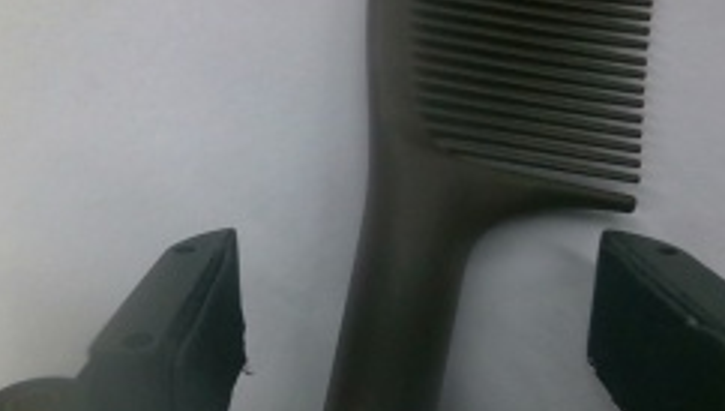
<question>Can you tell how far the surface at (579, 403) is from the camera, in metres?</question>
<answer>approximately 0.114 m</answer>
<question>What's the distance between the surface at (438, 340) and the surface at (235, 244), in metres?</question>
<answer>approximately 0.033 m</answer>
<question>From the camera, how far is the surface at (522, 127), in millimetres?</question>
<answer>approximately 118 mm</answer>
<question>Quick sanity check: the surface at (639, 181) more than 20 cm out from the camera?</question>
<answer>no</answer>
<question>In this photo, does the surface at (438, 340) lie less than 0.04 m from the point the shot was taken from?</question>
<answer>no</answer>
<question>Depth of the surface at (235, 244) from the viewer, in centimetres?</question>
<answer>approximately 9.6 cm</answer>
